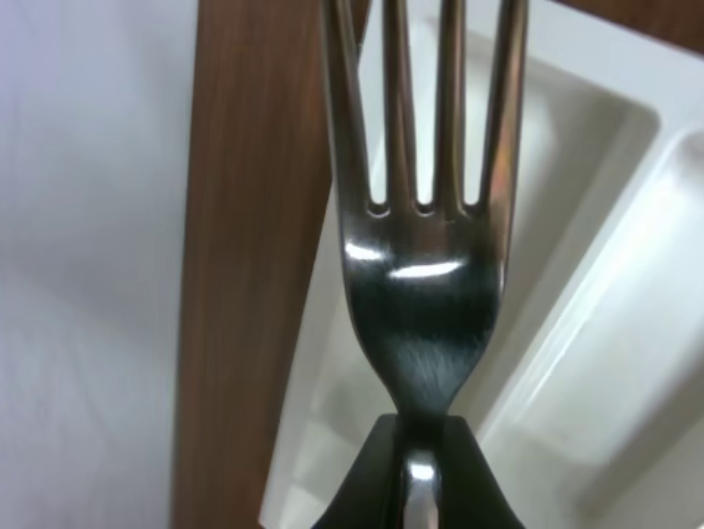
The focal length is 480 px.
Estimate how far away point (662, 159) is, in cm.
20.1
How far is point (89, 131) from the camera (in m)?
0.286
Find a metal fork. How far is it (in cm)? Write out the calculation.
Position in the image: (426, 249)
Edge pixels: (343, 263), (505, 263)
Apparent span = 505 - 343 = 162 px
Actual span ~ 2.8 cm
Depth = focal length * actual span / apparent span = 480 * 2.8 / 162 = 8.3 cm
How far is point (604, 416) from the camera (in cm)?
27.0
